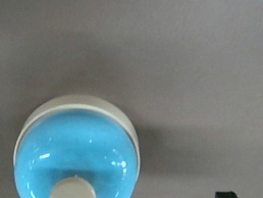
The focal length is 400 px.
measured depth of the blue bell at 77,162:
17.5 cm
pixel 133,6 depth:
18.3 cm
pixel 84,133 depth from viewpoint:
17.8 cm
pixel 229,132 depth from viewpoint:
20.9 cm
spatial distance the blue bell at 77,162 to pixel 84,133:
1.3 cm
distance between pixel 64,175 and pixel 113,15:
7.6 cm
depth to pixel 113,15:
18.5 cm
pixel 229,132 distance from pixel 105,49:
7.8 cm
